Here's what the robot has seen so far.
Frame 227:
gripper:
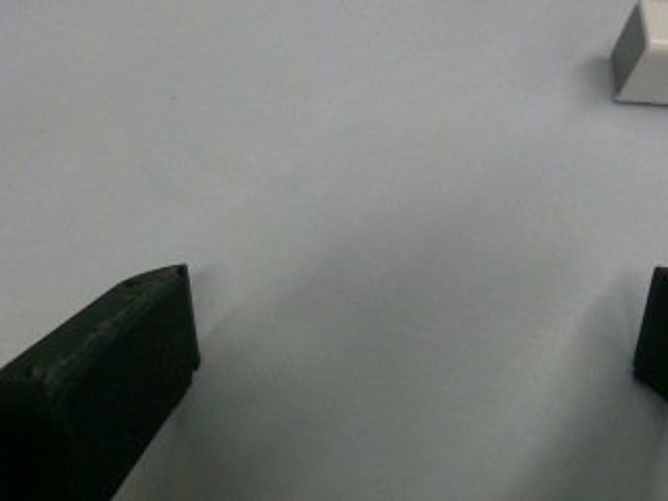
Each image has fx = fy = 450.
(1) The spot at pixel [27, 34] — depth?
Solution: About 15.6 centimeters.
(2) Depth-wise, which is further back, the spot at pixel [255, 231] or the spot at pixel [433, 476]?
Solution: The spot at pixel [255, 231].
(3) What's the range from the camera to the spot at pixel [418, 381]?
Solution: About 9.4 centimeters.
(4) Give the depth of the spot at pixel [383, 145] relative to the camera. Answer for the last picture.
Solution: About 12.3 centimeters.
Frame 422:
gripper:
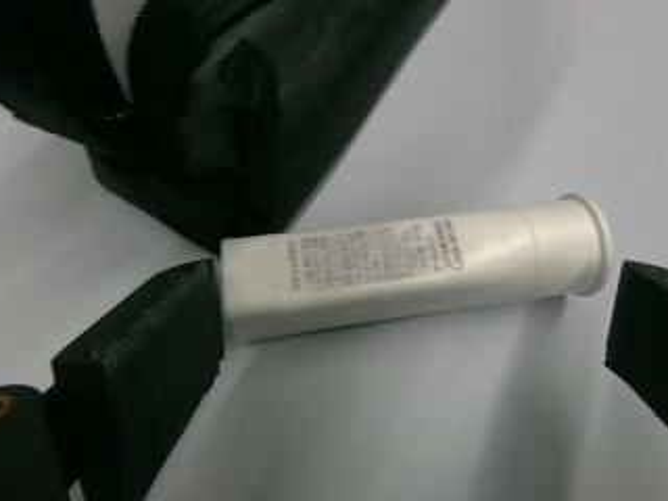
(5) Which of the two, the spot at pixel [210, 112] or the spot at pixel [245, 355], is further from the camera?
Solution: The spot at pixel [245, 355].
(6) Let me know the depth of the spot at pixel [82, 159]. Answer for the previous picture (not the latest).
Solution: About 12.9 centimeters.
